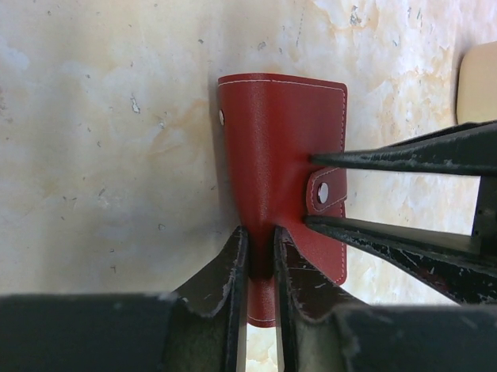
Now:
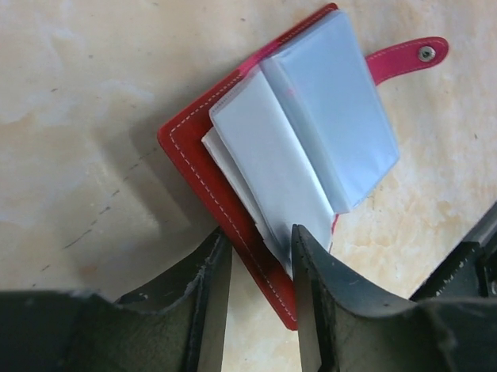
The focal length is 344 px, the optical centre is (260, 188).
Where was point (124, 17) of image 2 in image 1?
out of view
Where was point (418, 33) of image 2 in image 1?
hidden
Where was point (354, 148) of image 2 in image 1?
hidden
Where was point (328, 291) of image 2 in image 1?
on the gripper
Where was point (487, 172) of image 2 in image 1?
hidden
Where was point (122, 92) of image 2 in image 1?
out of view
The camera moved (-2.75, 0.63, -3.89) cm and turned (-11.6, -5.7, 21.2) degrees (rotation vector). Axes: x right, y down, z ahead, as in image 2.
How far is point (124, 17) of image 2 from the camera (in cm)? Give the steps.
Match in image 1: out of view, so can't triangulate
Depth ≈ 13.1 cm
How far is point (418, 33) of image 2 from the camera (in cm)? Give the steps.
Match in image 1: hidden, so can't triangulate
Depth ≈ 28.1 cm
